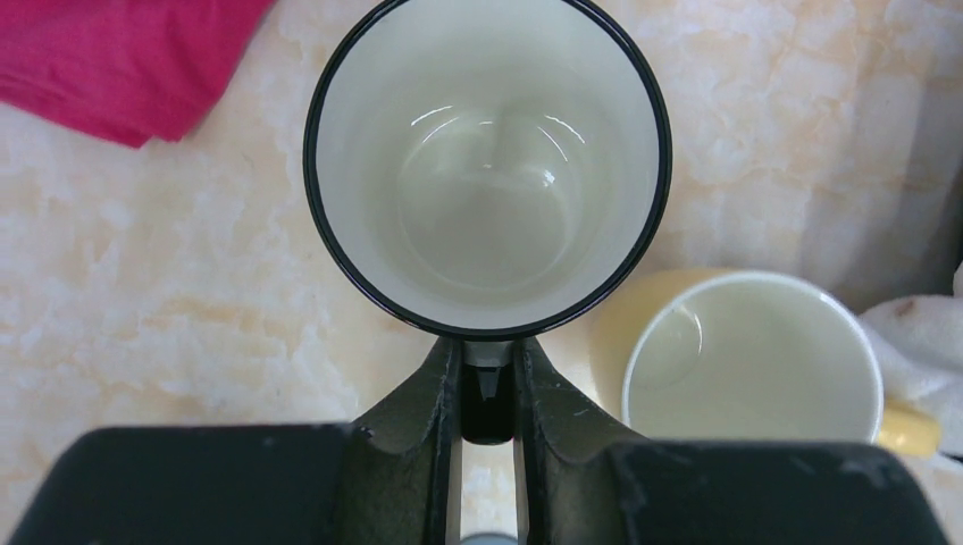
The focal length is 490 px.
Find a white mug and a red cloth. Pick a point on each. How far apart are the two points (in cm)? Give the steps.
White mug: pixel (490, 156), depth ≈ 15.2 cm
Red cloth: pixel (118, 67), depth ≈ 22.1 cm
Offset across the image ≈ 17.9 cm
Depth offset = 22.1 - 15.2 = 6.9 cm
Distance = √(offset across the image² + depth offset²) = √(17.9² + 6.9²) = 19.2 cm
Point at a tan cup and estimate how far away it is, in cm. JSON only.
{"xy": [734, 358], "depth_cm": 23.3}
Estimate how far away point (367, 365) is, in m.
0.254
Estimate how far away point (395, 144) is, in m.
0.143
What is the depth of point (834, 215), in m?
0.248
